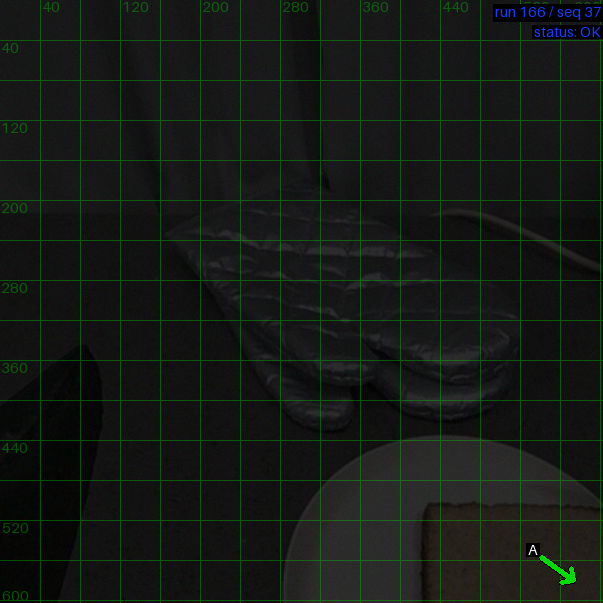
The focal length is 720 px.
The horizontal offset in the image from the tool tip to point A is 116mm right.
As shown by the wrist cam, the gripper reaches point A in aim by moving down.
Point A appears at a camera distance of 354mm.
